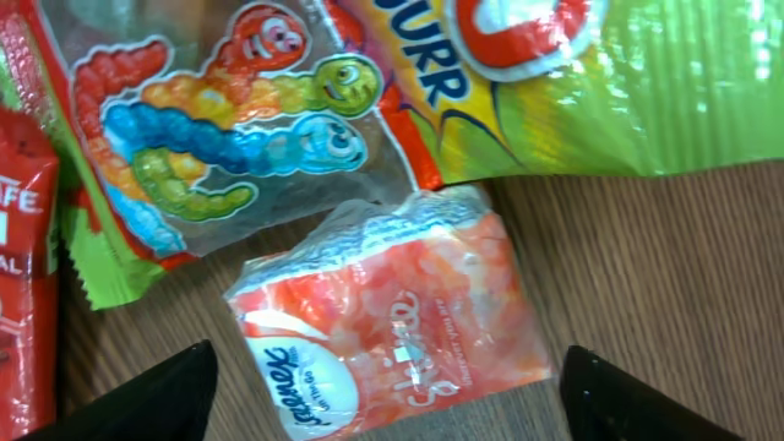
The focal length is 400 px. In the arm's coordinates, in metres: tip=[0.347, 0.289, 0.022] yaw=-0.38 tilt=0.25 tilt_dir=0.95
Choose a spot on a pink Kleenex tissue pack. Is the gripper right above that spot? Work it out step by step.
Pink Kleenex tissue pack: pixel (392, 320)
Where the gripper would land: (387, 364)
Error right in the picture ≈ 0.001 m
Error up in the picture ≈ 0.012 m
Picture right, in the arm's axes = (cos(yaw), sin(yaw)) = (cos(-0.38), sin(-0.38)) = (0.929, -0.371)
Picture up, in the arm's axes = (-sin(yaw), cos(yaw)) = (0.371, 0.929)
Move = error right * picture right + error up * picture up = 0.001 * (0.929, -0.371) + 0.012 * (0.371, 0.929) = (0.005, 0.011) m
Goal = tip + move = (0.347, 0.289) + (0.005, 0.011) = (0.352, 0.300) m
Length of the move = sqrt(0.005^2 + 0.011^2) = 0.012 m
Lined up (within 0.02 m)? 0.012 < 0.02, so yes
